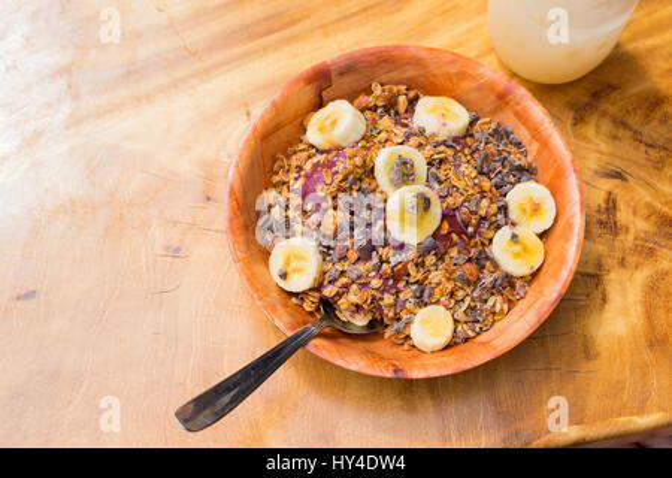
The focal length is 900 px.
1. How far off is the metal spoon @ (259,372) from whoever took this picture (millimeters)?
Depth: 438 millimeters.
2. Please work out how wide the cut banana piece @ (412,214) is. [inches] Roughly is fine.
I'd put it at 1 inch.
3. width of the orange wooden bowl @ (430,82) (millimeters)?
I'd say 177 millimeters.
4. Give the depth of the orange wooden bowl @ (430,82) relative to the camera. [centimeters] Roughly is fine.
Looks like 50 centimeters.
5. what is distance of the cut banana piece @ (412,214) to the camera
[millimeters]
Roughly 451 millimeters from the viewpoint.
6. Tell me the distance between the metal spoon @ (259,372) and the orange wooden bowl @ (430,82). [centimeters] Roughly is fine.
19 centimeters
